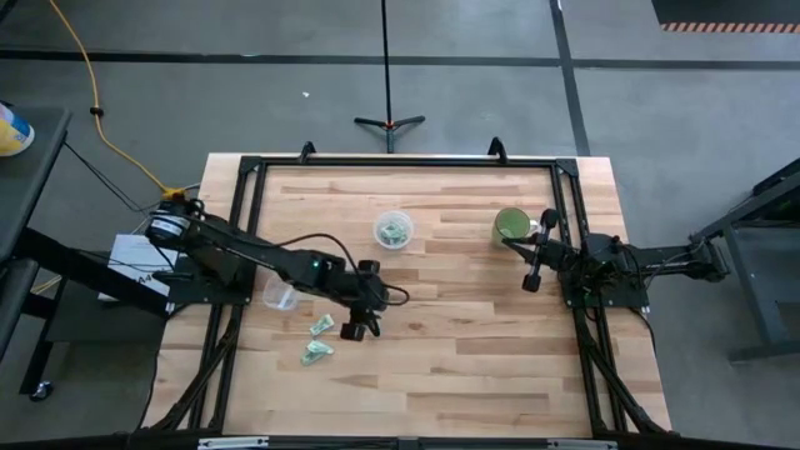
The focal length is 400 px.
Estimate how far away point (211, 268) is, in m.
0.854
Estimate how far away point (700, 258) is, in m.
0.849
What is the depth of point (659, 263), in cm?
85.1
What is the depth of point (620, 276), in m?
0.840
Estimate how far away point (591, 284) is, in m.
0.923
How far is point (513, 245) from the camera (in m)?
0.894
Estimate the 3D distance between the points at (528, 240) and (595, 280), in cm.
18.7
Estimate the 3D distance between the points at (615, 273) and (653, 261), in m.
0.098
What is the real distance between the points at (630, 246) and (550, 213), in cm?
18.8
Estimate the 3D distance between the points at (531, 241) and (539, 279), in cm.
8.3
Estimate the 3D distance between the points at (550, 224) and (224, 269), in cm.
72.8
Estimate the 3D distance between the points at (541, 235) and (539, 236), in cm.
0.6
